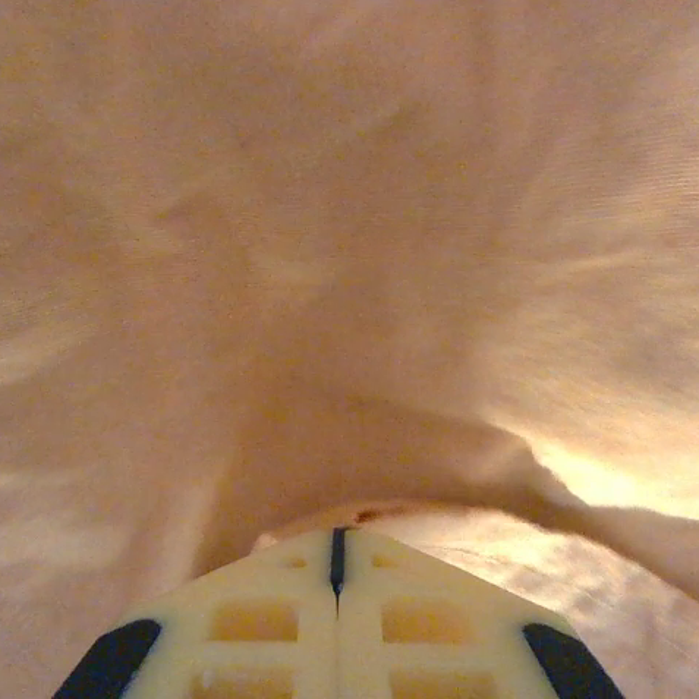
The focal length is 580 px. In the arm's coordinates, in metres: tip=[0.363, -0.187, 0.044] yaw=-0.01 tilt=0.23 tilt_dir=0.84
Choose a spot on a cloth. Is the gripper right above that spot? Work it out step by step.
Cloth: at (304, 260)
Where the gripper would land: (323, 459)
Error right in the image ≈ -0.003 m
Error up in the image ≈ 0.041 m
Image right, in the arm's axes = (cos(yaw), sin(yaw)) = (cos(-0.01), sin(-0.01)) = (1.000, -0.010)
Image up, in the arm's axes = (-sin(yaw), cos(yaw)) = (0.010, 1.000)
Move = error right * image right + error up * image up = -0.003 * (1.000, -0.010) + 0.041 * (0.010, 1.000) = (-0.003, 0.041) m
Goal = tip + move = (0.363, -0.187) + (-0.003, 0.041) = (0.360, -0.146) m
Distance to move = sqrt((-0.003)^2 + 0.041^2) = 0.041 m
Lined up (within 0.02 m)? 0.041 >= 0.02, so no
